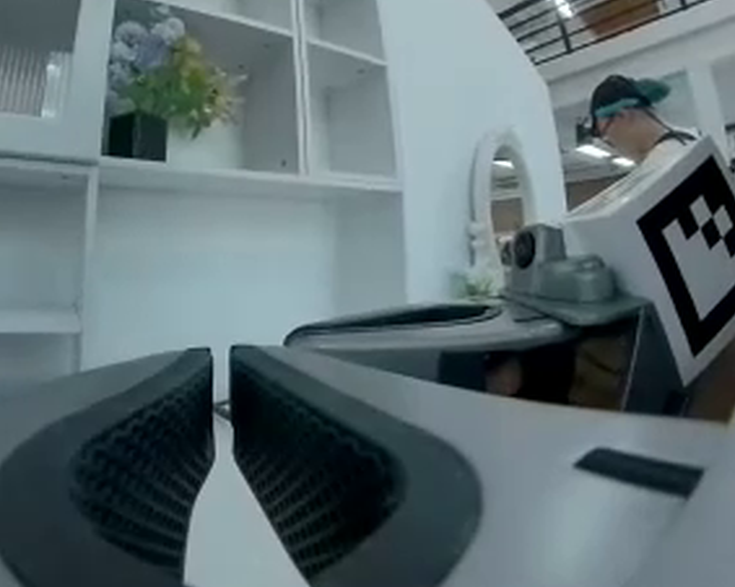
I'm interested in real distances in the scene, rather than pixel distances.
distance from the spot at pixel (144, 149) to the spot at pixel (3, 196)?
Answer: 12.3 in.
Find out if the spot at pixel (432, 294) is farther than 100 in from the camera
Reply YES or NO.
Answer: NO.
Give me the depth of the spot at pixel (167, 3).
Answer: 19.3 in.
